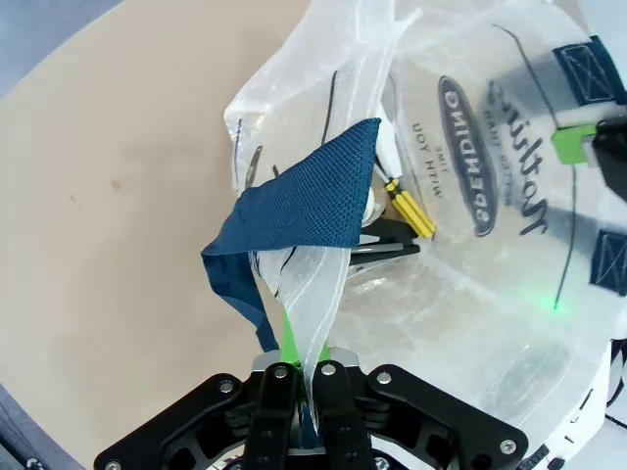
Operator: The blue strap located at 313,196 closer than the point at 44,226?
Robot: Yes
